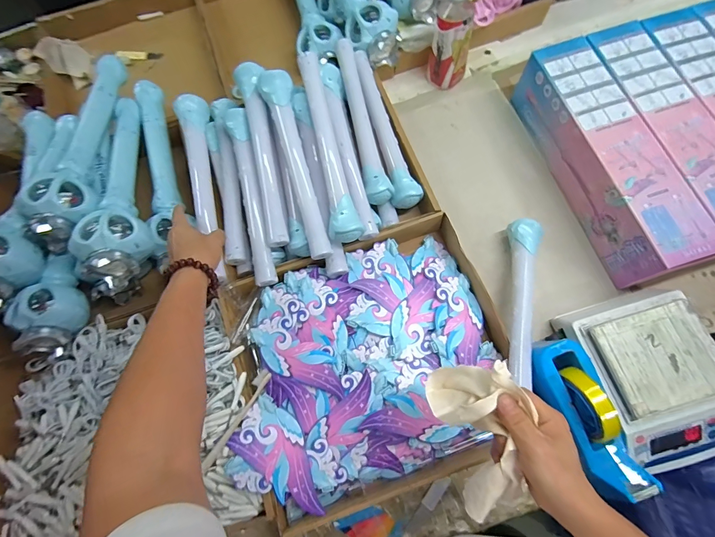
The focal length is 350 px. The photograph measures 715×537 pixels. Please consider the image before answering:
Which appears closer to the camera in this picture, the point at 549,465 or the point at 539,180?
the point at 549,465

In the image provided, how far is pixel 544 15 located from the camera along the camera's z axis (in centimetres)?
72.7

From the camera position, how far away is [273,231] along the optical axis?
1.802 feet

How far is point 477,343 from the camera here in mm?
545

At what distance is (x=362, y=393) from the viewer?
1.687ft

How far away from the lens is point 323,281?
0.565 meters

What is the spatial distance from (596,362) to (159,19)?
3.634 feet

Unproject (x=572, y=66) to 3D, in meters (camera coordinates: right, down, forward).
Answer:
(0.356, -0.334, 0.584)

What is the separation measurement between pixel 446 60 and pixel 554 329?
52.2 cm

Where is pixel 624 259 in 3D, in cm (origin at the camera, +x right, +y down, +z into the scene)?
(41.3, -1.4, 54.6)

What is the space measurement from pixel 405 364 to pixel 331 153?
342 mm

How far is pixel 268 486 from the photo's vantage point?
47.4 centimetres

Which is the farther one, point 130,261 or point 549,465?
point 130,261

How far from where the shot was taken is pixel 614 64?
58.3cm

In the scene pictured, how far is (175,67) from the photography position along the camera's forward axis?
2.577ft

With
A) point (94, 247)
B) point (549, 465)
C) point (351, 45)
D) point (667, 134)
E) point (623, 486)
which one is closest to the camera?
point (549, 465)

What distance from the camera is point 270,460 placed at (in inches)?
18.99

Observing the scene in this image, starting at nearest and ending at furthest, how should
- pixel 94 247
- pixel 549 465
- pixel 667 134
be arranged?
pixel 549 465 → pixel 94 247 → pixel 667 134

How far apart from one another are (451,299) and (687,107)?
1.551ft

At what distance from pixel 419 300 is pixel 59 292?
0.540 metres

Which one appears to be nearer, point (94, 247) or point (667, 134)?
point (94, 247)

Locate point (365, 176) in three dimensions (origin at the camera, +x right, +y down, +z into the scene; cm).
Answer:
(1.4, -15.3, 58.6)
